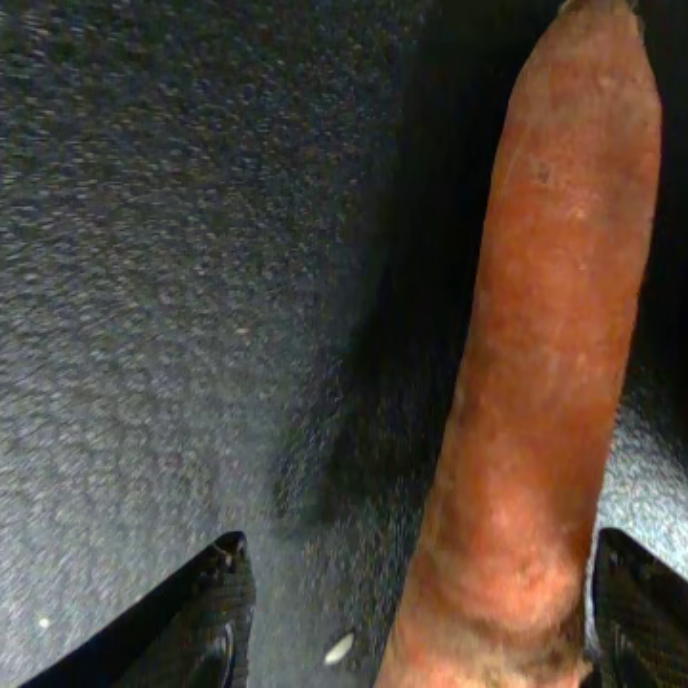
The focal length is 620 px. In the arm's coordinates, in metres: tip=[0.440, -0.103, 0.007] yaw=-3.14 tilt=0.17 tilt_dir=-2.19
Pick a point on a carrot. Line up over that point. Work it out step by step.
Carrot: pixel (488, 629)
Spot straight below the gripper: (423, 564)
Error right in the image ≈ 0.007 m
Error up in the image ≈ 0.001 m
Image right, in the arm's axes = (cos(yaw), sin(yaw)) = (cos(-3.14), sin(-3.14)) = (-1.000, -0.002)
Image up, in the arm's axes = (-sin(yaw), cos(yaw)) = (0.002, -1.000)
Move = error right × image right + error up × image up = 0.007 × (-1.000, -0.002) + 0.001 × (0.002, -1.000) = (-0.007, -0.001) m
New position = tip + move = (0.440, -0.103) + (-0.007, -0.001) = (0.433, -0.104) m
Length of the move = √((-0.007)² + (-0.001)²) = 0.007 m
Lined up before the move (within 0.02 m)? 0.007 < 0.02, so yes
